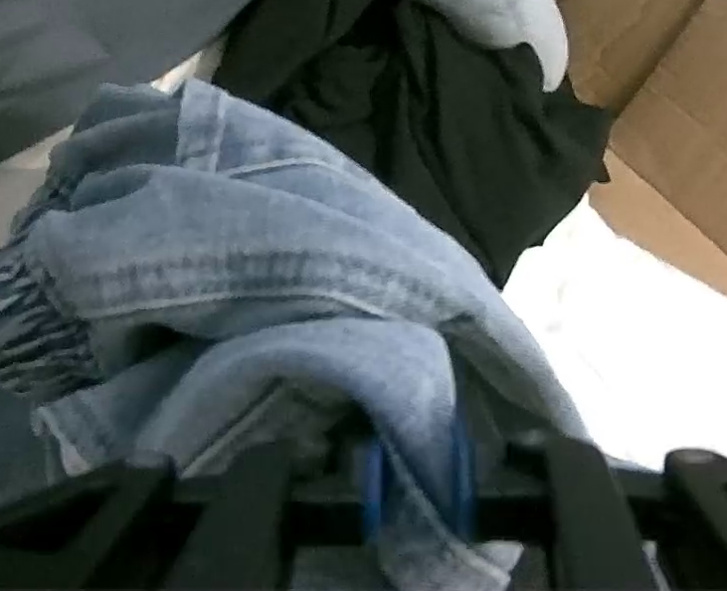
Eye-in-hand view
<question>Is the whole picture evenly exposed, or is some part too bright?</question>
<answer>The white area at right is overexposed.</answer>
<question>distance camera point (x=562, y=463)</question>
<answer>93 mm</answer>
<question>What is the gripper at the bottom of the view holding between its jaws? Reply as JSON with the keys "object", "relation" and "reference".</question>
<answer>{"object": "blue denim garment", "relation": "between", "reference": "gripper jaws"}</answer>
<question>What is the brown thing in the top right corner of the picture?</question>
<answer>It looks like part of a cardboard box.</answer>
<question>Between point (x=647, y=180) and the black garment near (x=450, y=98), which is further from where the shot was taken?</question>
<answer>Point (x=647, y=180)</answer>
